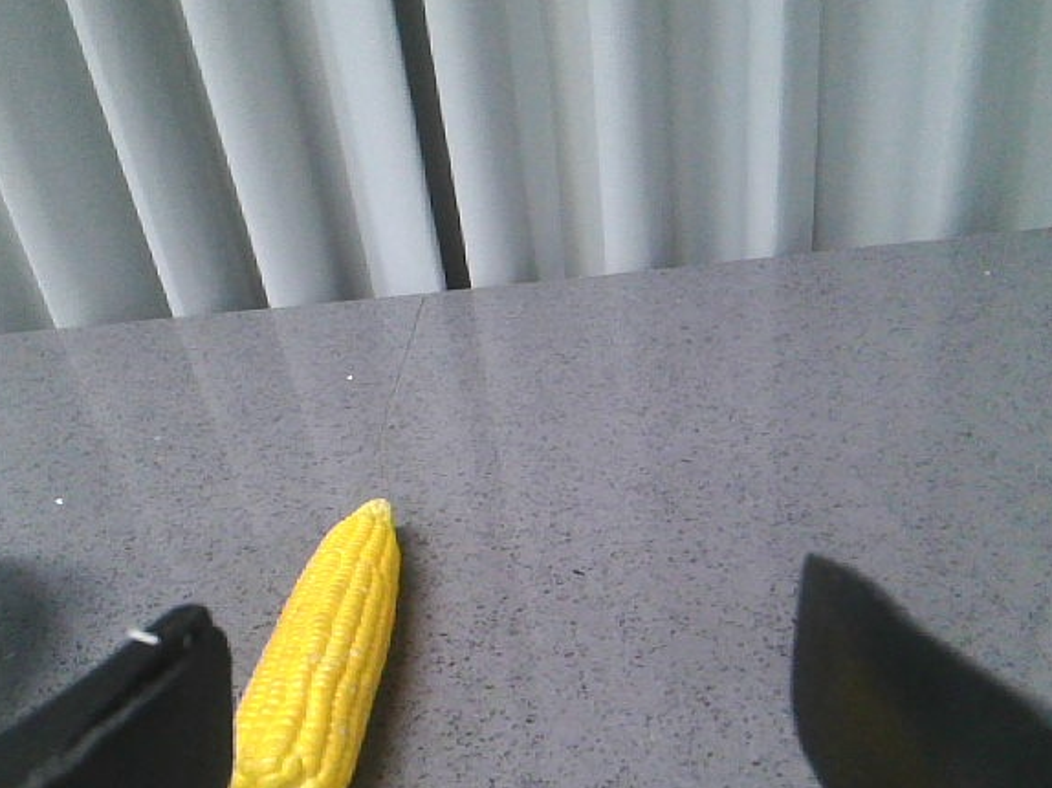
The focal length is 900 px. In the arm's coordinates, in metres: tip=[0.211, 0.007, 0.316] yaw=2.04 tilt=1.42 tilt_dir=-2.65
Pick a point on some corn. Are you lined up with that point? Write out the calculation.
Corn: pixel (305, 710)
Spot straight below the gripper: below the picture
Offset right in the picture ≈ -0.100 m
Offset up in the picture ≈ 0.145 m
Picture right, in the arm's axes = (cos(yaw), sin(yaw)) = (cos(2.04), sin(2.04)) = (-0.452, 0.892)
Picture up, in the arm's axes = (-sin(yaw), cos(yaw)) = (-0.892, -0.452)
Move = offset right × picture right + offset up × picture up = -0.100 × (-0.452, 0.892) + 0.145 × (-0.892, -0.452) = (-0.084, -0.155) m
New position = tip + move = (0.211, 0.007) + (-0.084, -0.155) = (0.127, -0.148) m
Length of the move = √((-0.084)² + (-0.155)²) = 0.176 m
Lined up (within 0.02 m)? 0.176 ≥ 0.02, so no
